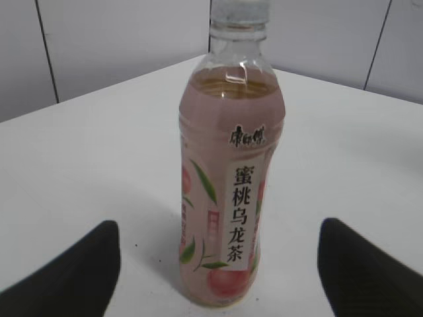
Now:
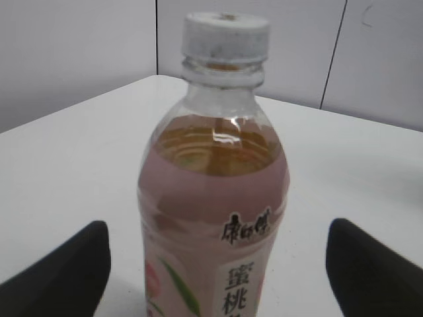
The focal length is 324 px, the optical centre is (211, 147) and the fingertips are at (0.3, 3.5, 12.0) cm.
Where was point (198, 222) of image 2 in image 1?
[214, 129]
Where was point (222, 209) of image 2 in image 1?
[230, 121]
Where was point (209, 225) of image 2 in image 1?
[221, 131]
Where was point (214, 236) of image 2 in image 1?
[224, 140]
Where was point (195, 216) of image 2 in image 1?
[212, 125]
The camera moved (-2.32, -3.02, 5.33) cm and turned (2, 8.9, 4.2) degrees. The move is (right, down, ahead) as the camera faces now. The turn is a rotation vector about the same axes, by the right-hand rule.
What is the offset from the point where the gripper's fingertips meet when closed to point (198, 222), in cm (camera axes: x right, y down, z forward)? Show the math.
Same point in image 1: (214, 129)
Lens distortion: small
Corrected for the turn = (214, 129) rotated by (-2, -8.9, -4.2) degrees = (162, 142)
Shift in y = 142 - 222 = -80 px
Pixels from centre = 142 - 147 = -5 px
Depth = (focal length * move down - pixels from centre * move ahead) / shift = (324 * (-3.02) - (-5) * 5.33) / (-80) = (-978.48 - (-26.65)) / (-80) = -951.83 / (-80) = 11.9 cm
Right of the camera = (x - centre x) * depth / focal length = (198 - 211) * 11.9 / 324 = -0.5 cm
Down from the camera = (y - centre y) * depth / focal length = (222 - 147) * 11.9 / 324 = 2.8 cm
Offset = (right, down, depth) - fingertips = (-0.5, 2.8, 11.9) - (0.3, 3.5, 12.0) = (-0.8, -0.7, -0.1) cm
Between the fingers? yes
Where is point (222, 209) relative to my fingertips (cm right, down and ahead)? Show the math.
Same point in image 1: (230, 121)
Lens distortion: small
Corrected for the turn = (230, 121) rotated by (-2, -8.9, -4.2) degrees = (178, 133)
Shift in y = 133 - 209 = -76 px
Pixels from centre = 133 - 147 = -14 px
Depth = (focal length * move down - pixels from centre * move ahead) / shift = (324 * (-3.02) - (-14) * 5.33) / (-76) = (-978.48 - (-74.62)) / (-76) = -903.86 / (-76) = 11.9 cm
Right of the camera = (x - centre x) * depth / focal length = (222 - 211) * 11.9 / 324 = 0.4 cm
Down from the camera = (y - centre y) * depth / focal length = (209 - 147) * 11.9 / 324 = 2.3 cm
Offset = (right, down, depth) - fingertips = (0.4, 2.3, 11.9) - (0.3, 3.5, 12.0) = (0.1, -1.2, -0.1) cm
Between the fingers? maybe
